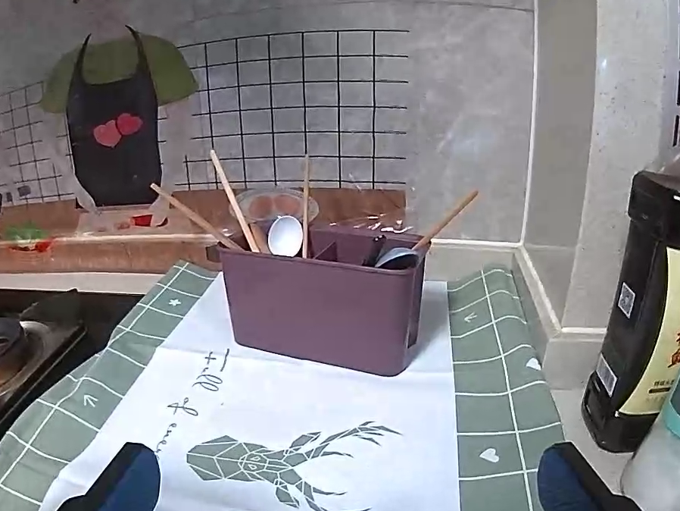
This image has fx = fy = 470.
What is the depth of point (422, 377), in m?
0.421
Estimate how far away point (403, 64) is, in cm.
47.0
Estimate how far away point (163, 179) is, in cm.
57.8
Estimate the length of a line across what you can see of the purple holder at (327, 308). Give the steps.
True size ~ 13.5 cm
Edge pixels: (311, 360), (325, 225)
Size in the image = sqrt((325 - 311)**2 + (360 - 225)**2) = 136 px
